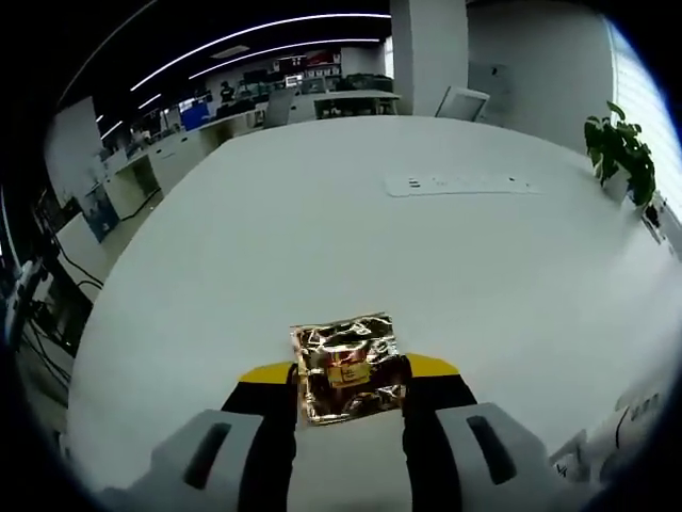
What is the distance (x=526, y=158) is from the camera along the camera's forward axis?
41.7 cm

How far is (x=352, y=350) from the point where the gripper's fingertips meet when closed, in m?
0.008

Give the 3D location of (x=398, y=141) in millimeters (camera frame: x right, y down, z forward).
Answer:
(116, -252, 446)

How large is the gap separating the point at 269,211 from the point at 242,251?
0.234ft

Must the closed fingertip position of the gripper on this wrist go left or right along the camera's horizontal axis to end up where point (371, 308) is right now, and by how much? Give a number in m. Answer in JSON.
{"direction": "right", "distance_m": 0.021}

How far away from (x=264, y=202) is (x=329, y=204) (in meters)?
0.09

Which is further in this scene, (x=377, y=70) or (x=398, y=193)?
(x=377, y=70)

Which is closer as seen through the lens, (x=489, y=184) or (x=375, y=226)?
(x=375, y=226)

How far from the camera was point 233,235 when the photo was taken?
239mm

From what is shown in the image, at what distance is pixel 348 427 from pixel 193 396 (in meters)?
0.11

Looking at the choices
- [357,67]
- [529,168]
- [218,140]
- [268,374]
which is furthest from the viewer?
[357,67]

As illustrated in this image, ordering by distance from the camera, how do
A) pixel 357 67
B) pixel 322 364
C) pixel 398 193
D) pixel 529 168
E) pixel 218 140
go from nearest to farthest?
pixel 322 364
pixel 398 193
pixel 529 168
pixel 218 140
pixel 357 67

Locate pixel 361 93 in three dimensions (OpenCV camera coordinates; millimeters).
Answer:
(177, -1807, 2047)

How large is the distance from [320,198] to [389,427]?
0.824 ft

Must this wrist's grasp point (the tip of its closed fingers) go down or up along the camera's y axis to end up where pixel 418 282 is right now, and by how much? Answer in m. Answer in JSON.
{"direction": "up", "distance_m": 0.029}

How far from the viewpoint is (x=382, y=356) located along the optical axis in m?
0.12

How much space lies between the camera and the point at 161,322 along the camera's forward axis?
0.506 feet

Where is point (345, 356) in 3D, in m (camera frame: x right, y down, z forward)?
(0.000, 0.059, 0.122)

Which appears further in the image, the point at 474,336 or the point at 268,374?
the point at 474,336

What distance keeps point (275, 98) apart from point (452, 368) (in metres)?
2.06

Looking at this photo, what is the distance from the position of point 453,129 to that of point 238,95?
5.26 meters

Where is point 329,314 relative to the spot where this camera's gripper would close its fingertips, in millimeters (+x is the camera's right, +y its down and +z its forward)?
(-9, -8, 35)

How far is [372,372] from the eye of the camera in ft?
0.38

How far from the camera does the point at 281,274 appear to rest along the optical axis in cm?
19.0

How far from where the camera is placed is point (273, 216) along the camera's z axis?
259 millimetres

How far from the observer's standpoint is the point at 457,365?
12.1 cm

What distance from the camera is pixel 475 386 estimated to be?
0.11 m
